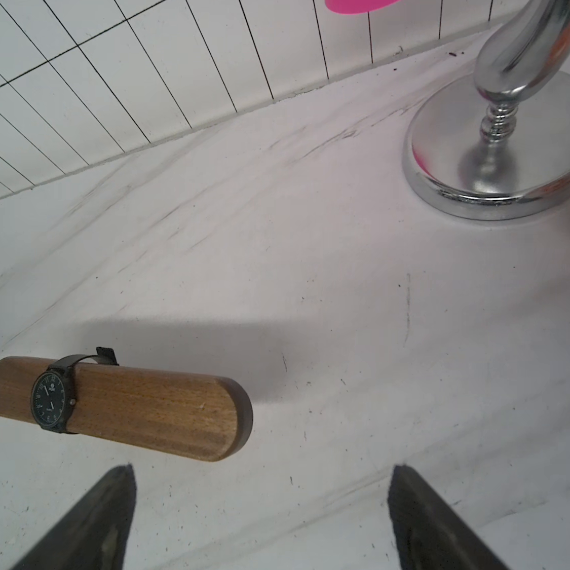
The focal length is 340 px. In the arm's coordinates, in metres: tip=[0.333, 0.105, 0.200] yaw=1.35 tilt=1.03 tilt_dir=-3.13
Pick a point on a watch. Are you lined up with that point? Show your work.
Watch: pixel (52, 390)
Where the gripper would land if lowered straight down: (353, 498)
Offset right in the image: about -0.209 m
Offset up in the image: about 0.067 m
Image right, in the arm's axes = (cos(yaw), sin(yaw)) = (cos(1.35), sin(1.35)) = (0.219, 0.976)
Image up, in the arm's axes = (-sin(yaw), cos(yaw)) = (-0.976, 0.219)
Move = offset right * image right + offset up * image up = -0.209 * (0.219, 0.976) + 0.067 * (-0.976, 0.219) = (-0.111, -0.189) m
Goal = tip + move = (0.333, 0.105) + (-0.111, -0.189) = (0.222, -0.084) m
Distance to move = sqrt((-0.111)^2 + (-0.189)^2) = 0.219 m
Lined up (within 0.02 m)? 0.219 >= 0.02, so no
